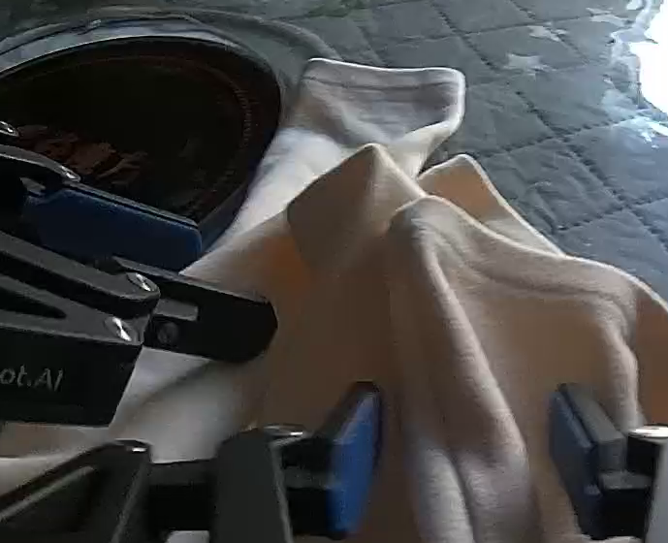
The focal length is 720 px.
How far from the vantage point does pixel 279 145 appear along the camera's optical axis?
12.04 inches

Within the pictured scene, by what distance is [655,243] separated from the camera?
251mm

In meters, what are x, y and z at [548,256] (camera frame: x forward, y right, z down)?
(0.179, 0.055, -0.004)

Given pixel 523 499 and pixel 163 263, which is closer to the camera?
pixel 523 499

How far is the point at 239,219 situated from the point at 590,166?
0.485 feet

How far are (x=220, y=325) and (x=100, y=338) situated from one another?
58 millimetres

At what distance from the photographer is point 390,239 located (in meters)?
0.181

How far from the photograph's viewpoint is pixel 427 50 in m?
0.373

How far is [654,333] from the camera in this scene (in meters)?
0.171

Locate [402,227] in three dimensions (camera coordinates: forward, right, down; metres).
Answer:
(0.179, 0.017, -0.011)

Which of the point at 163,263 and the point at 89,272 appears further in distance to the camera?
the point at 163,263

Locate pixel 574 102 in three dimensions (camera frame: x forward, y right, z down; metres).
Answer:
(0.327, 0.115, -0.082)

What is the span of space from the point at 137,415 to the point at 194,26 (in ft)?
0.992

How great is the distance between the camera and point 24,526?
0.242 ft

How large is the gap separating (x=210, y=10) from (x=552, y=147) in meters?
0.249

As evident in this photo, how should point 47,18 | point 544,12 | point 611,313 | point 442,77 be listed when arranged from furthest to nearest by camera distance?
1. point 47,18
2. point 544,12
3. point 442,77
4. point 611,313

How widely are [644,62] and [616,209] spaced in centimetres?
13.7

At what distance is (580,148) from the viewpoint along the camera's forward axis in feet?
0.978

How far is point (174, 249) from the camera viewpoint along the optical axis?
21.4cm

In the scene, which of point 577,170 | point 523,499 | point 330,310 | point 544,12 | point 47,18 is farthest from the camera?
point 47,18

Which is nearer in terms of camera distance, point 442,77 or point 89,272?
point 89,272

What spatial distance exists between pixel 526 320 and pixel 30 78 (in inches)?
13.58

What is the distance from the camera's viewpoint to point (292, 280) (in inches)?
8.06
